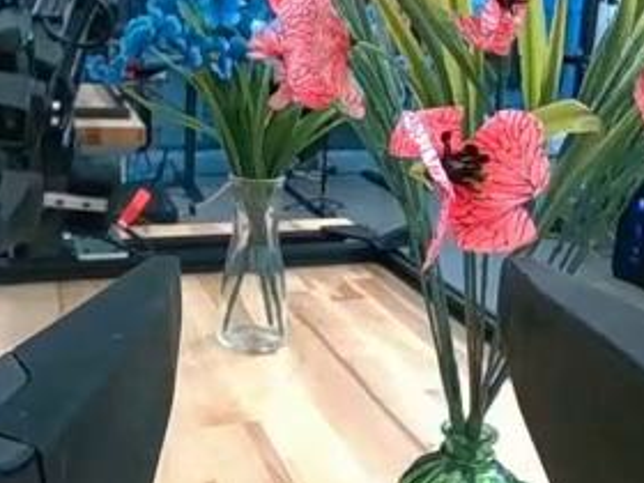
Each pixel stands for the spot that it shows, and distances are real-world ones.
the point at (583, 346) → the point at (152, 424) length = 5.1cm
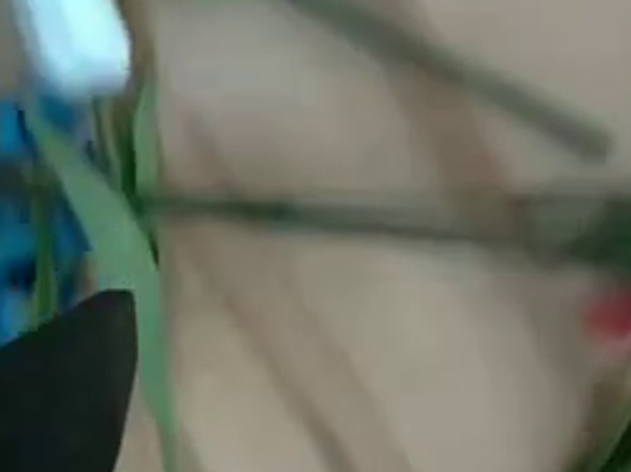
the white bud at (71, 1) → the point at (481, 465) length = 19.0cm
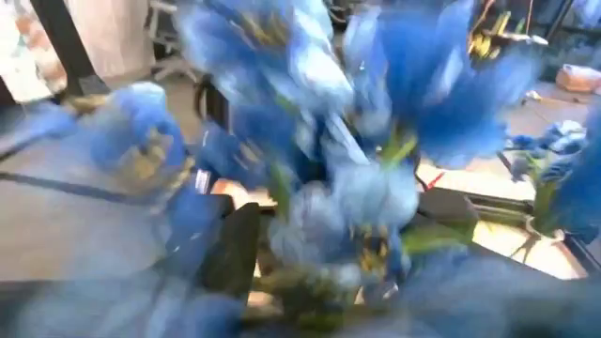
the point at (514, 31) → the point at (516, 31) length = 4.7cm
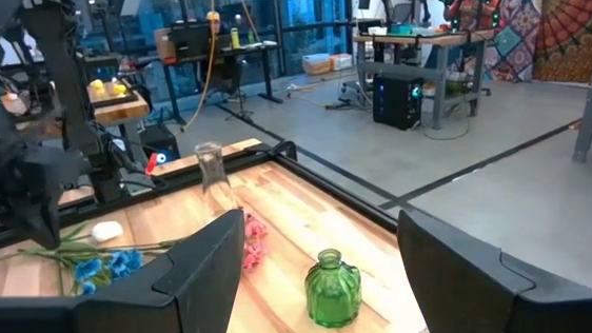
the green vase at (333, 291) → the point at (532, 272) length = 32.6cm
